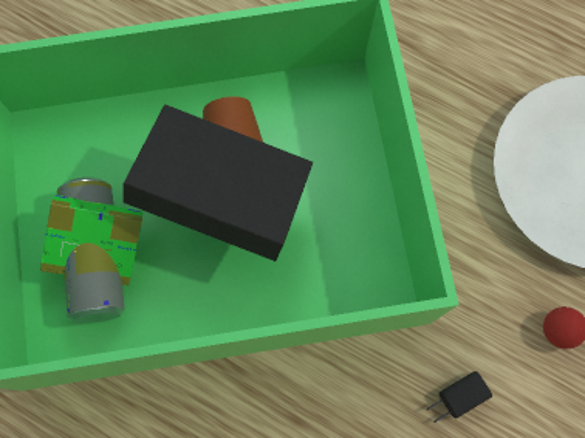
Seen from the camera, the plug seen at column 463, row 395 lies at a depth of 66.5cm.
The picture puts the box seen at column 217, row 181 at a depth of 61.4cm.
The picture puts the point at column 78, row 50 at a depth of 66.2cm.
